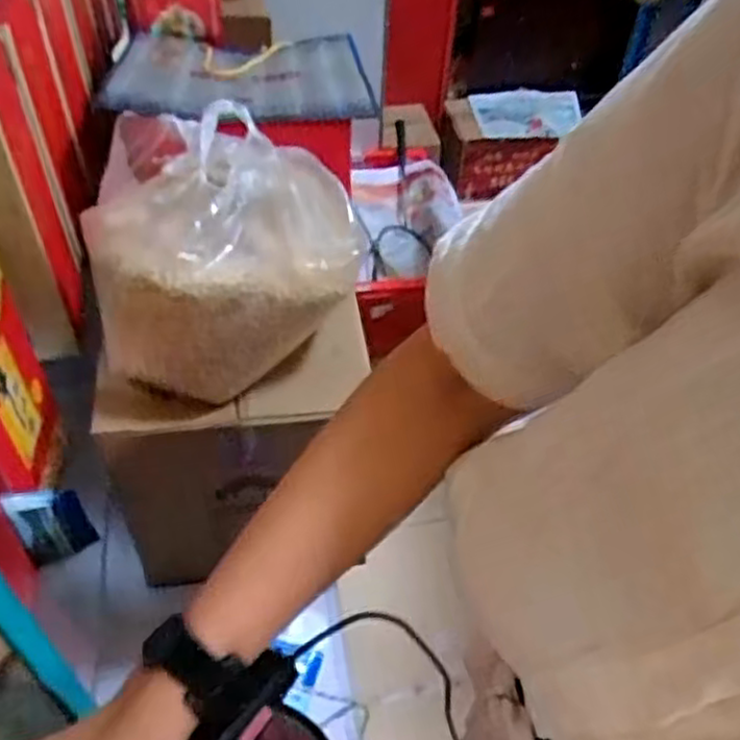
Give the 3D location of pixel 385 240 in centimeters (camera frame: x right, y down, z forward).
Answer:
(4.2, -36.4, 208.6)

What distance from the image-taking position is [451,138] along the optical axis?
2.753 meters

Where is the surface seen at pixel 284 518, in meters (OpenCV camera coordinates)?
(-0.046, 0.080, 0.402)

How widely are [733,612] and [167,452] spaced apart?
519 mm

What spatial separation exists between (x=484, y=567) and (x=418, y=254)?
1.815 metres

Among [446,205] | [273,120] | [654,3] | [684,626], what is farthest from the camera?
[446,205]

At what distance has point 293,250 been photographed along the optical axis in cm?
65.2

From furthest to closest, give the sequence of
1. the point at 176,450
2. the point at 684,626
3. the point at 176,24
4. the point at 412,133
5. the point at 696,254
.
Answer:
the point at 412,133 > the point at 176,24 > the point at 176,450 > the point at 696,254 > the point at 684,626

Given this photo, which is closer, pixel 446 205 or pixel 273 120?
pixel 273 120

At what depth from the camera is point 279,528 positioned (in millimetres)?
400

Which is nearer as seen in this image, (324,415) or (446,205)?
(324,415)

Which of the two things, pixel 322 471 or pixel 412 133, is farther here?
pixel 412 133

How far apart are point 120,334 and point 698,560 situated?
0.497 metres

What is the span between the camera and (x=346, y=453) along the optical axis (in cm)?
41.5

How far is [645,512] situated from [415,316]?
5.743 feet

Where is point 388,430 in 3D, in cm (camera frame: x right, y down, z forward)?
(1.0, 3.4, 41.9)

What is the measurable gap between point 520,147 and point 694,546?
2621 mm

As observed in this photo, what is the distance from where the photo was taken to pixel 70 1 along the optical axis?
0.877m

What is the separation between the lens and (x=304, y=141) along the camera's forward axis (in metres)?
0.897

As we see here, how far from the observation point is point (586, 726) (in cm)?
26.5

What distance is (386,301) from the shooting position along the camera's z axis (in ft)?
6.430

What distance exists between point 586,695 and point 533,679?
0.031m

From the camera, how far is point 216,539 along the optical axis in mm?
757
